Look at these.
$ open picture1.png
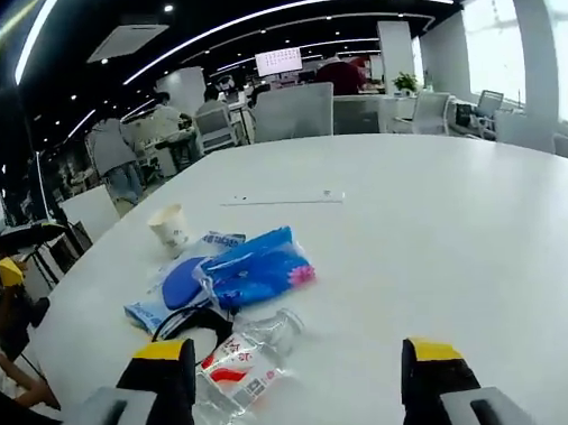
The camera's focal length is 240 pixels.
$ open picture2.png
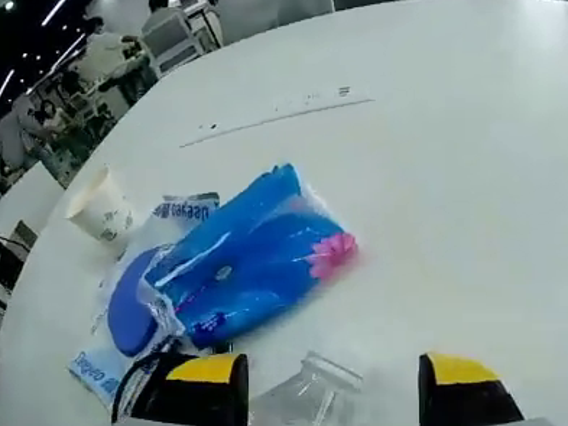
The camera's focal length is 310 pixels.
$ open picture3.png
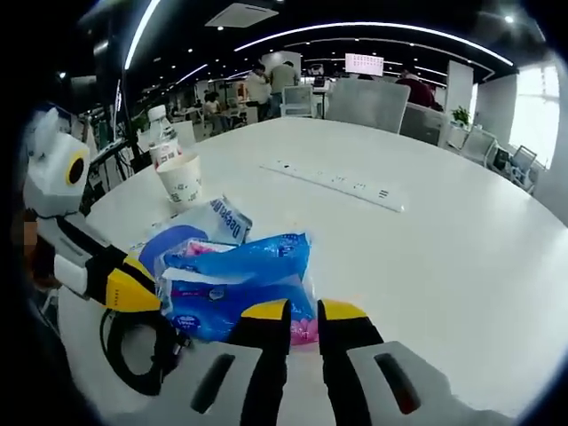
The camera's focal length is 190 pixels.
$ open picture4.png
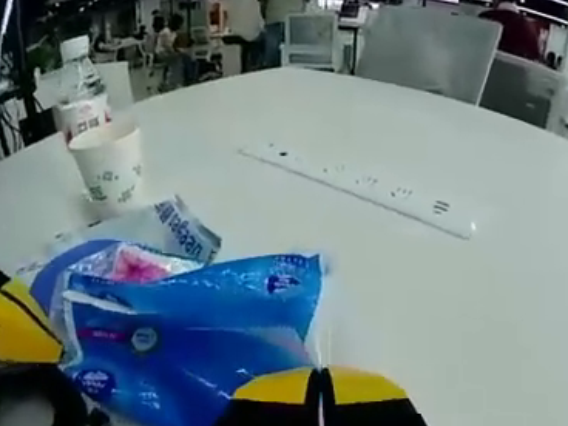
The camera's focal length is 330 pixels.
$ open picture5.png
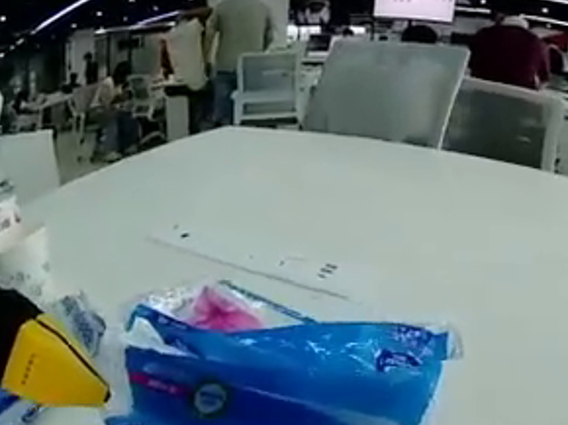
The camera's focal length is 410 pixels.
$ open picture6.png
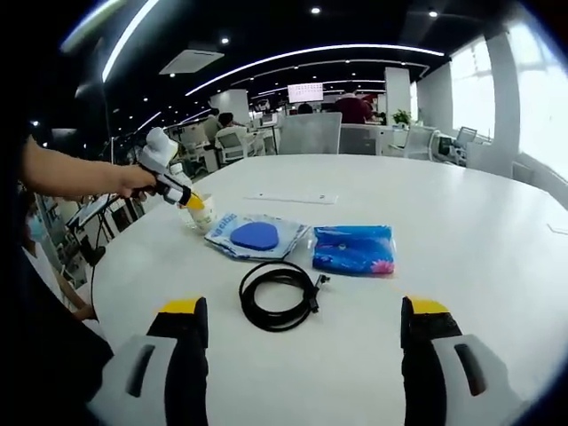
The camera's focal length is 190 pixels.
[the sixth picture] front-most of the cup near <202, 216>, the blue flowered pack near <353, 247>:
The blue flowered pack.
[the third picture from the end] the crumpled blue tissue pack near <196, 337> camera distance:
14 centimetres.
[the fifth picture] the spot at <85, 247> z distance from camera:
53 centimetres.
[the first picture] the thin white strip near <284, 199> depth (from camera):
54 centimetres.
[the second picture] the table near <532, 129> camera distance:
22 centimetres.
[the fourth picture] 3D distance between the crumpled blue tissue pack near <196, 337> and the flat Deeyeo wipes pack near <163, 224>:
16 centimetres.
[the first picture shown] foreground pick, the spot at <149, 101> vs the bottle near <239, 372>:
The bottle near <239, 372>.
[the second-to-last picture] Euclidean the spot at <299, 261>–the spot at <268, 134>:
70 centimetres.
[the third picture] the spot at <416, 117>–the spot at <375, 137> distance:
54 centimetres.
